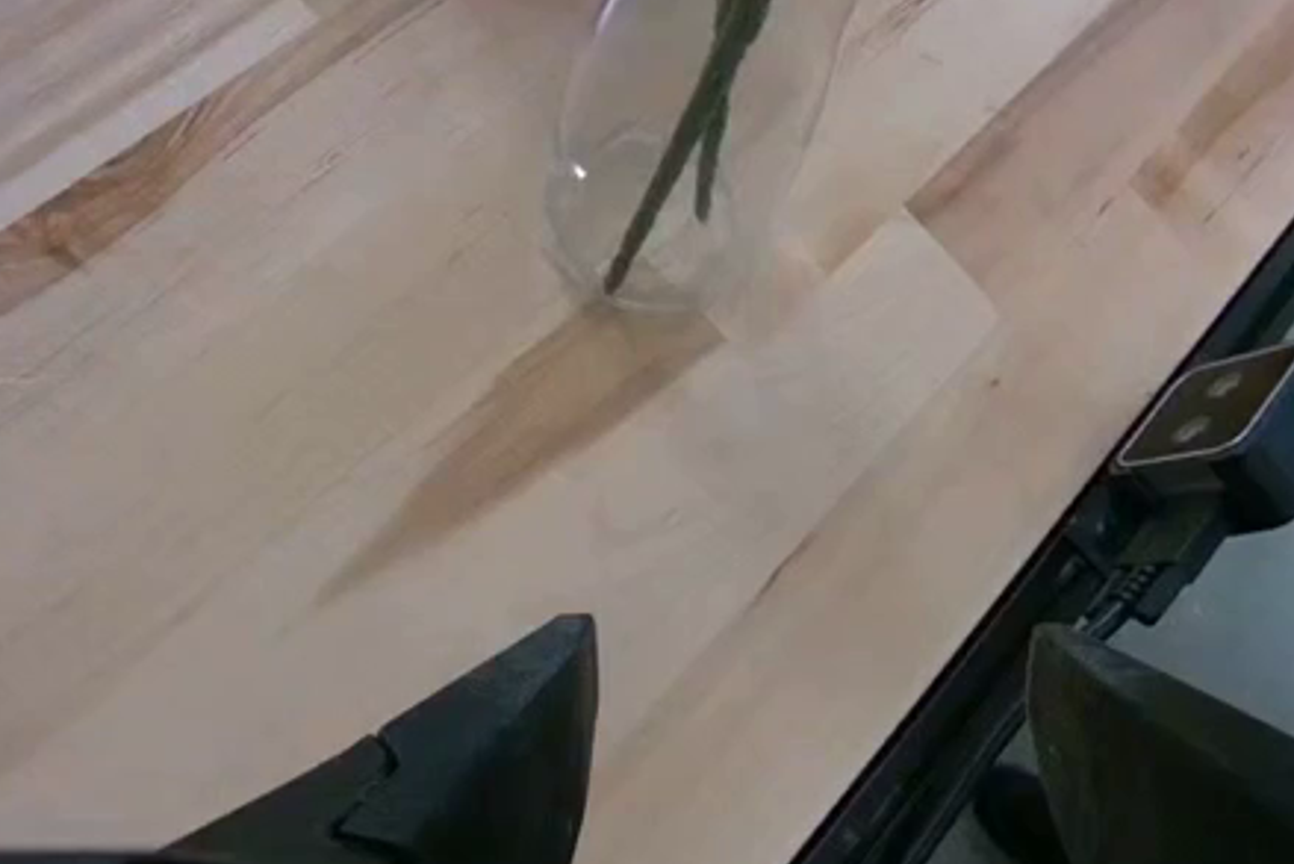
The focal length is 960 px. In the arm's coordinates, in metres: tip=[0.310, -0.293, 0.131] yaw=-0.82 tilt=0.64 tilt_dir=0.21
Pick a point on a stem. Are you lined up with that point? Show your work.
Stem: at (747, 10)
Going straight down, the gripper lands at: (588, 681)
Offset right in the image ≈ 0.005 m
Offset up in the image ≈ 0.114 m
Image right, in the arm's axes = (cos(yaw), sin(yaw)) = (cos(-0.82), sin(-0.82)) = (0.682, -0.731)
Image up, in the arm's axes = (-sin(yaw), cos(yaw)) = (0.731, 0.682)
Move = offset right × image right + offset up × image up = 0.005 × (0.682, -0.731) + 0.114 × (0.731, 0.682) = (0.087, 0.074) m
Target = tip + move = (0.310, -0.293) + (0.087, 0.074) = (0.397, -0.219) m
Distance to move = √(0.087² + 0.074²) = 0.114 m
Lined up (within 0.02 m)? 0.114 ≥ 0.02, so no
